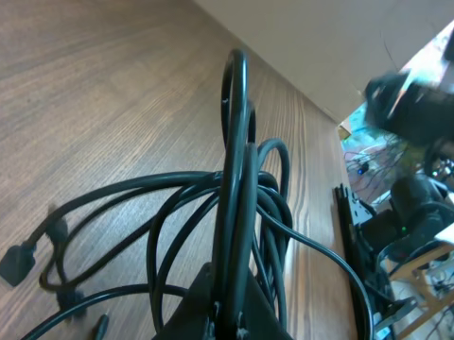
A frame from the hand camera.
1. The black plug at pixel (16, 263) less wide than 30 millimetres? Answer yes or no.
Yes.
